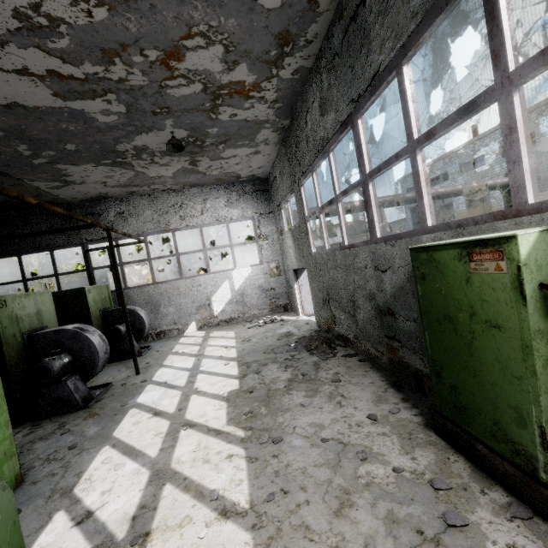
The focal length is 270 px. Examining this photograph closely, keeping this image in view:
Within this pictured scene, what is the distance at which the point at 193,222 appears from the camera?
1337cm

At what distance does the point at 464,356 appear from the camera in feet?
9.59

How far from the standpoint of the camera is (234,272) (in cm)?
1371

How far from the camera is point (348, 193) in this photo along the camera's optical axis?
19.5ft

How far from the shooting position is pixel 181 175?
11.6 metres

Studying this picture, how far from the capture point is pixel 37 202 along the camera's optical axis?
199 inches

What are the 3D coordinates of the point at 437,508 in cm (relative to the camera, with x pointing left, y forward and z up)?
(-157, 263, -225)

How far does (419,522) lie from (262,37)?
7.55 m

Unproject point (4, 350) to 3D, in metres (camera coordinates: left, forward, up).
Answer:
(5.99, 6.09, -1.70)

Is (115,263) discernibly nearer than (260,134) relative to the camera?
Yes

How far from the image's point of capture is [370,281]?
5.55 metres

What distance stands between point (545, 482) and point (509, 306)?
1.52 metres

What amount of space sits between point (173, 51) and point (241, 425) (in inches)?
274

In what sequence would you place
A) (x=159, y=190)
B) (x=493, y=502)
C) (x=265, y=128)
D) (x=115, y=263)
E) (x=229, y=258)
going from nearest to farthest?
(x=493, y=502) < (x=115, y=263) < (x=265, y=128) < (x=159, y=190) < (x=229, y=258)

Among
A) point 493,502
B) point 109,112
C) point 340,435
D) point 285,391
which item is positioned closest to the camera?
point 493,502

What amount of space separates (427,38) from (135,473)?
6.92m

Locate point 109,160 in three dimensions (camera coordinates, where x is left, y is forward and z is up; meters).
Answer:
(5.45, 9.06, 3.75)

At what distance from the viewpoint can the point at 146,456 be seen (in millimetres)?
4250

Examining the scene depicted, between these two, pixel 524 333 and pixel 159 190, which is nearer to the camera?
pixel 524 333

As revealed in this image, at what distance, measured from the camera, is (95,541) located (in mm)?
2949

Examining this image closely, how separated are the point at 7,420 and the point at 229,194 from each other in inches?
452

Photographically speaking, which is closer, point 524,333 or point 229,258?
point 524,333

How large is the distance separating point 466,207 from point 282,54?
32.0 meters
